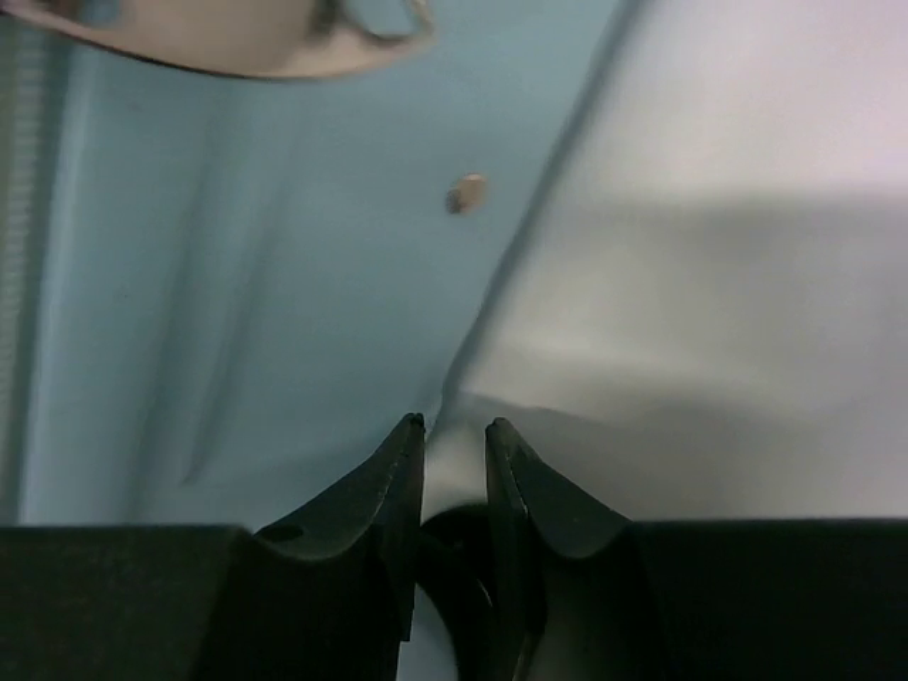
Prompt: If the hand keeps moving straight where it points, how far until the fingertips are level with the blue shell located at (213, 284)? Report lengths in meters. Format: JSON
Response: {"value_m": 0.020}

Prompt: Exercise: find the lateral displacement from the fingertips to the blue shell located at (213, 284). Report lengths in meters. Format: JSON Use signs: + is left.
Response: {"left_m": 0.058}

